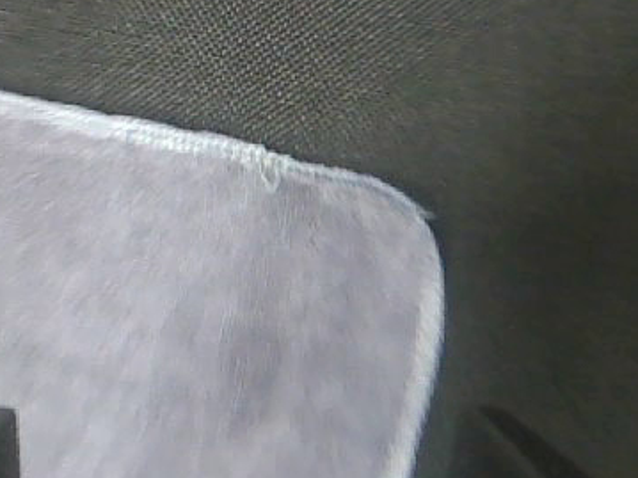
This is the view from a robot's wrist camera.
Depth reading at the point at (361,130)?
(A) 42.8 cm
(B) 23.6 cm
B
How far away from the viewer does the point at (281,212) sit?
(A) 23.2 cm
(B) 41.8 cm
A
Give me the direct distance from the point at (281,212) to the point at (358,203).
(A) 5.0 cm
(B) 2.0 cm
(C) 3.1 cm
B
